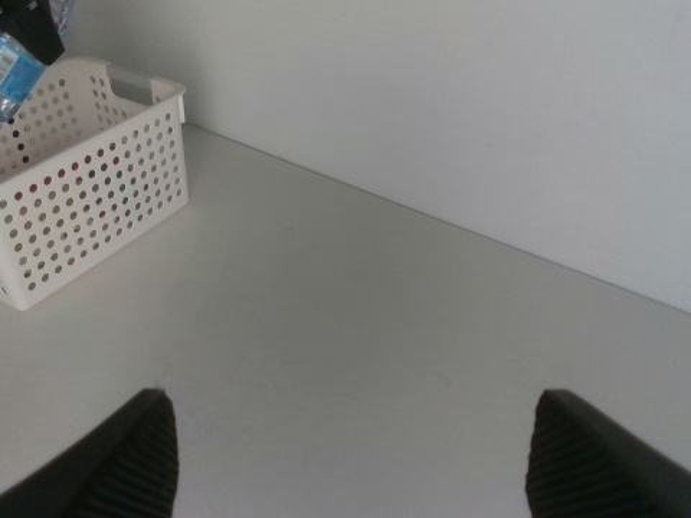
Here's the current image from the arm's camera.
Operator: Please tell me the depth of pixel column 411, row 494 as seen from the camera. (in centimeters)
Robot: 47.7 centimeters
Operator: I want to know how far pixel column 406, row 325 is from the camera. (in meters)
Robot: 0.613 meters
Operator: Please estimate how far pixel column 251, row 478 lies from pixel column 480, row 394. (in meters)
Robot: 0.198 meters
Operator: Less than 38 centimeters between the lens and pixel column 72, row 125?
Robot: Nope
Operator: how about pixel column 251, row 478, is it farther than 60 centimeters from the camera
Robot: Nope
